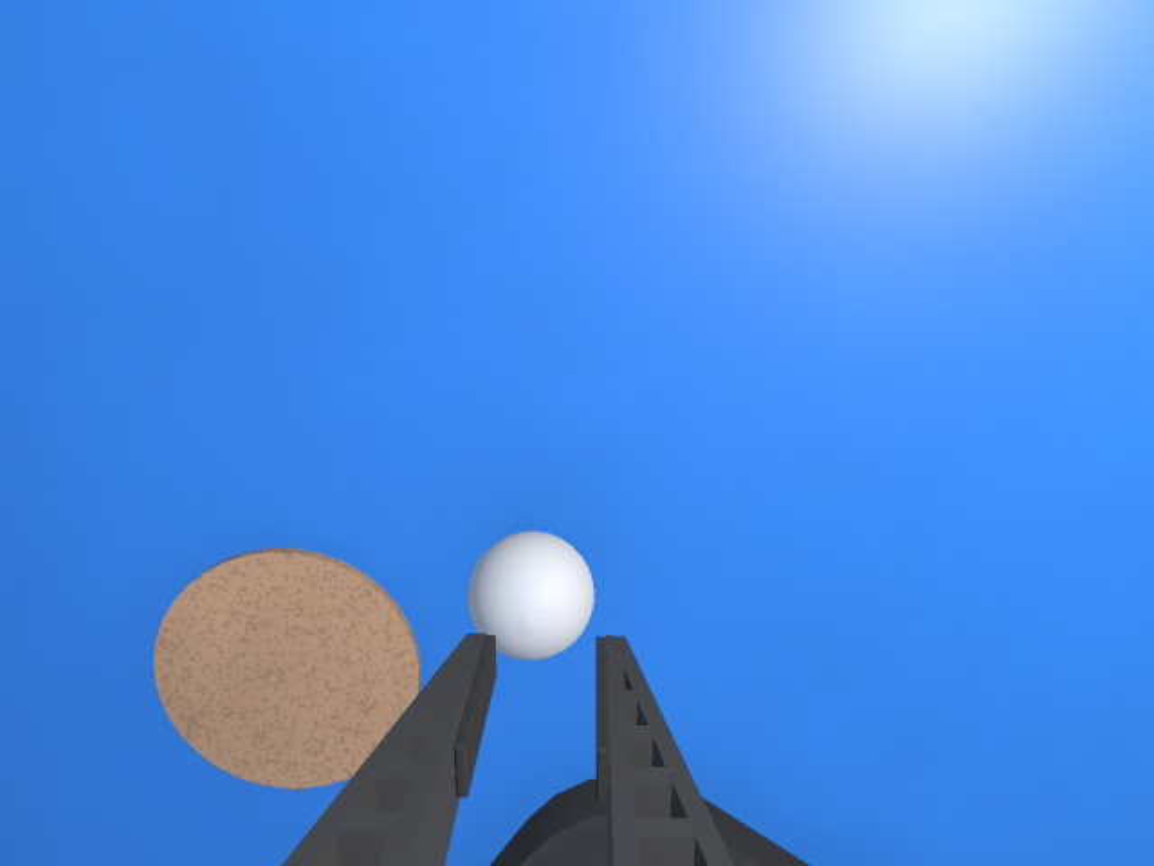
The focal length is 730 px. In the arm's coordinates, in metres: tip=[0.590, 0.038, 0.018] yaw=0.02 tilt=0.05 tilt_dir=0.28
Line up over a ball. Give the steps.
Ball: at (531, 594)
Where the gripper would land: (549, 514)
Gap right in the picture ≈ -0.005 m
Gap up in the picture ≈ -0.011 m
Picture right, in the arm's axes = (cos(yaw), sin(yaw)) = (cos(0.02), sin(0.02)) = (1.000, 0.020)
Picture up, in the arm's axes = (-sin(yaw), cos(yaw)) = (-0.020, 1.000)
Move = gap right × picture right + gap up × picture up = -0.005 × (1.000, 0.020) + (-0.011) × (-0.020, 1.000) = (-0.005, -0.011) m
New position = tip + move = (0.590, 0.038) + (-0.005, -0.011) = (0.585, 0.027) m
Distance to move = √((-0.005)² + (-0.011)²) = 0.012 m
Lined up already (within 0.02 m)? 0.012 < 0.02, so yes
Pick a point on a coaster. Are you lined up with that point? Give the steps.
Coaster: at (285, 666)
Where the gripper would land: (549, 514)
Gap right in the picture ≈ -0.092 m
Gap up in the picture ≈ -0.053 m
Picture right, in the arm's axes = (cos(yaw), sin(yaw)) = (cos(0.02), sin(0.02)) = (1.000, 0.020)
Picture up, in the arm's axes = (-sin(yaw), cos(yaw)) = (-0.020, 1.000)
Move = gap right × picture right + gap up × picture up = -0.092 × (1.000, 0.020) + (-0.053) × (-0.020, 1.000) = (-0.091, -0.055) m
New position = tip + move = (0.590, 0.038) + (-0.091, -0.055) = (0.499, -0.017) m
Distance to move = √((-0.091)² + (-0.055)²) = 0.106 m
Lined up (within 0.02 m)? 0.106 ≥ 0.02, so no
